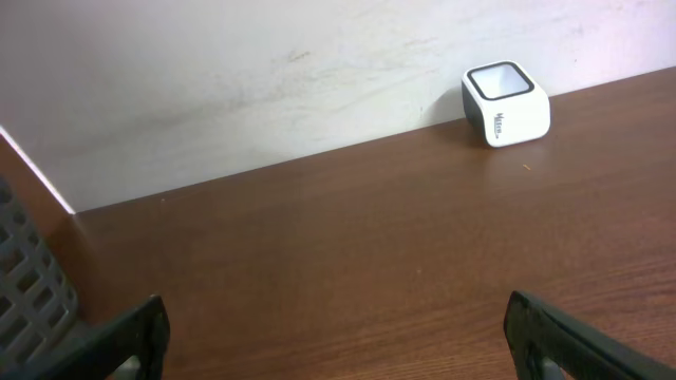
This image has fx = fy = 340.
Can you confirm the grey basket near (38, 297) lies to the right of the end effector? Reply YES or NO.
NO
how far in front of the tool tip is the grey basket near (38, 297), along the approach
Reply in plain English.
The fingertips would draw even with the grey basket near (38, 297) after a forward move of 16 centimeters.
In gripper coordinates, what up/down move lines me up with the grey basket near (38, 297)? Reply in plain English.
The up/down move of the end effector in its own frame that lines it up with the grey basket near (38, 297) is 15 centimeters down.
